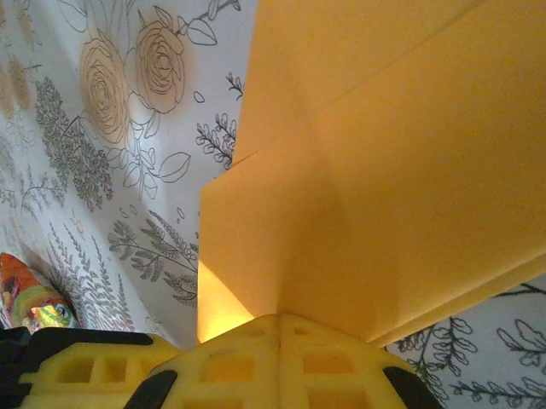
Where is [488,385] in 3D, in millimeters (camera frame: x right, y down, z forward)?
(39, 34, 61)

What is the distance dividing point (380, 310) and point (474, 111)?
43 millimetres

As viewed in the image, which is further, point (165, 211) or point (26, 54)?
point (26, 54)

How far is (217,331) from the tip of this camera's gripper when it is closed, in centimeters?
3.0

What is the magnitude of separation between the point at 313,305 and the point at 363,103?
49 mm

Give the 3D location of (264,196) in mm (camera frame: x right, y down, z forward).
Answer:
(-3, -2, 87)

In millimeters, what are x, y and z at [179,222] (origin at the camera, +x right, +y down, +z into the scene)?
(-33, 6, 116)

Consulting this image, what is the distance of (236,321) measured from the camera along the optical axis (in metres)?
0.10

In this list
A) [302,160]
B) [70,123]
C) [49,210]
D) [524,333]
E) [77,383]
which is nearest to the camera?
[524,333]

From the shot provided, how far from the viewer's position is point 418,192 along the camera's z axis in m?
0.06

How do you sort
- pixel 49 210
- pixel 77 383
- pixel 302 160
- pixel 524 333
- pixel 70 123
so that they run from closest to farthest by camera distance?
pixel 524 333 → pixel 302 160 → pixel 77 383 → pixel 70 123 → pixel 49 210

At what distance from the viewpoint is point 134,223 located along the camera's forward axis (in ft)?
0.46

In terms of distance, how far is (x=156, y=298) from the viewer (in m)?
0.14

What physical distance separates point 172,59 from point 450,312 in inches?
3.70

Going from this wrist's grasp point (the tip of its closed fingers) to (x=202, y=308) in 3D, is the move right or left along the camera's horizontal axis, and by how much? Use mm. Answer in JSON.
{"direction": "left", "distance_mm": 27}

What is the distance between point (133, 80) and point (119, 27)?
1.7cm

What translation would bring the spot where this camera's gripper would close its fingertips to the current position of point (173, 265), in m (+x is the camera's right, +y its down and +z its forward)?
(-0.040, -0.012, 0.033)

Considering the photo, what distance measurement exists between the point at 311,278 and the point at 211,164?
0.141 feet

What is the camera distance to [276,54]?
72 mm

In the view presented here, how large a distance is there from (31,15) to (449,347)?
0.21 meters

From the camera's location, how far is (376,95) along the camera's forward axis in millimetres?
62

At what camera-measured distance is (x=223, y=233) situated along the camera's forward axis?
10.1 centimetres

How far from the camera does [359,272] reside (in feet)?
0.24

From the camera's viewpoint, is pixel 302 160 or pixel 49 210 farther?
pixel 49 210

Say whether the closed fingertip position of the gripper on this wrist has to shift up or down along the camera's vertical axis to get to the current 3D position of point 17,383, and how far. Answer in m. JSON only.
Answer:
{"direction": "down", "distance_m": 0.017}

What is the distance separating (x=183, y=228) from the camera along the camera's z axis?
0.12 meters

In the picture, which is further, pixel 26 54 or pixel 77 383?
pixel 26 54
